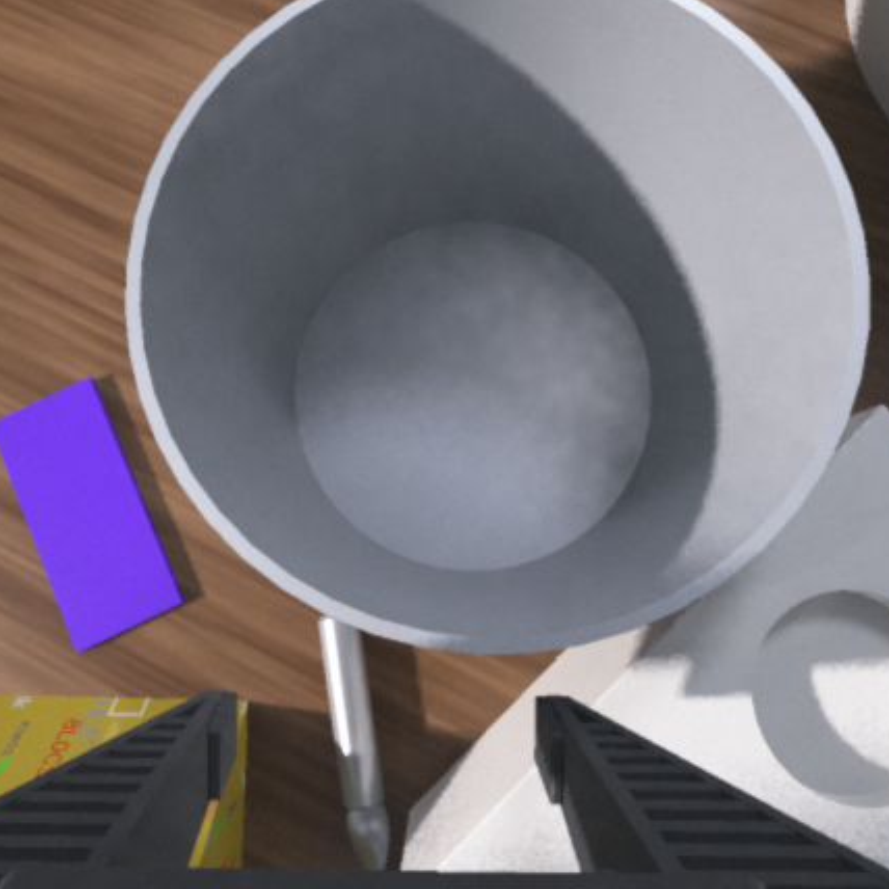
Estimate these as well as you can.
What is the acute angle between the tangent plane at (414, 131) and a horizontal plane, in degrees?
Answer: 85
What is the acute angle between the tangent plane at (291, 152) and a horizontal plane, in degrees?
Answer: 86
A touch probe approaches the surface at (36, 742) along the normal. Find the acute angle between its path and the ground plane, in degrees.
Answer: 32
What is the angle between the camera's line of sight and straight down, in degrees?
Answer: 7
